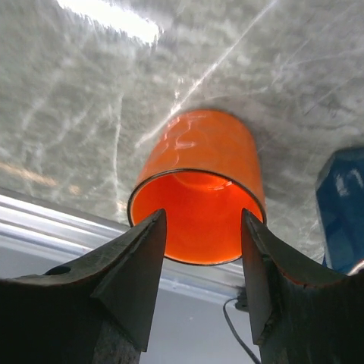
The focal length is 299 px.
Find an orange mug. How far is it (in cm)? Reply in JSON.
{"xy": [195, 185], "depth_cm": 26.5}
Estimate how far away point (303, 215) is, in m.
0.298
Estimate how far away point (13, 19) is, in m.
0.199
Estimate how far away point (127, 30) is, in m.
0.199
